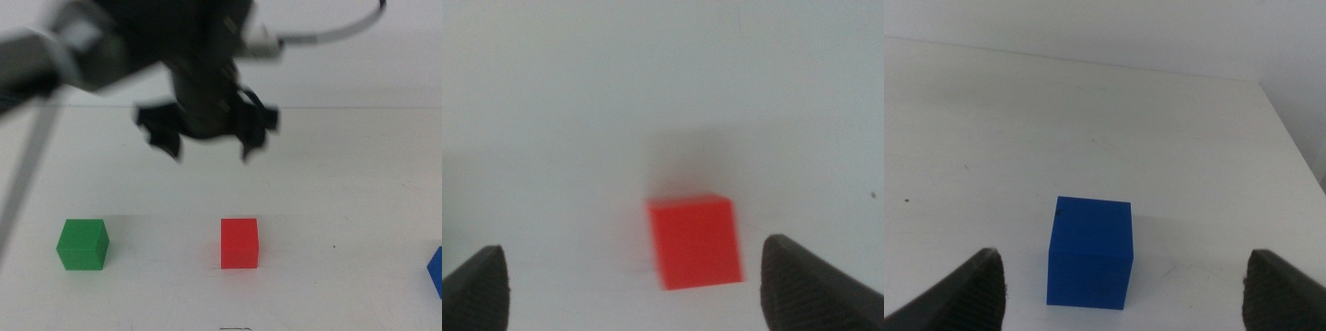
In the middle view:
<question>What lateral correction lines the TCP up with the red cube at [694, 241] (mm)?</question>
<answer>Right 33 millimeters</answer>
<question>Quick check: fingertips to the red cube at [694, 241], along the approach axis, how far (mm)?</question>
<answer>Around 99 millimeters</answer>
